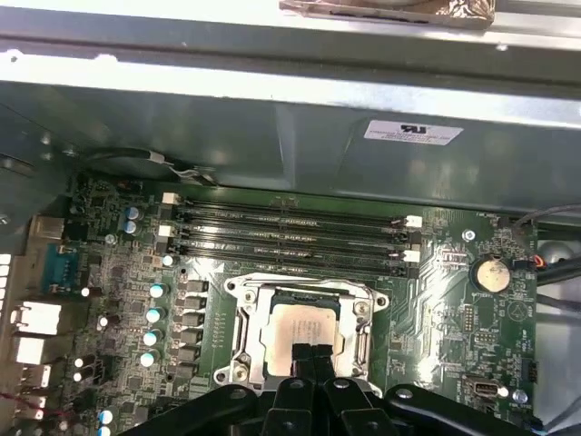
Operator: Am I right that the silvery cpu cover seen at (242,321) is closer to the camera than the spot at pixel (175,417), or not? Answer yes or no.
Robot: no
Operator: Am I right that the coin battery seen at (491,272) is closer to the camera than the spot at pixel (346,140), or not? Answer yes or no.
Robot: no
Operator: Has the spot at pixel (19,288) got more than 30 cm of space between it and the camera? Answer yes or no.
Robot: no
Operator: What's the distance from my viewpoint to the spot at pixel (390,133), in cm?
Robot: 12.4
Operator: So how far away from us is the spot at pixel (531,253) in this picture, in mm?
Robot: 223
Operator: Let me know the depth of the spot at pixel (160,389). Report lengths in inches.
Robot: 8.7
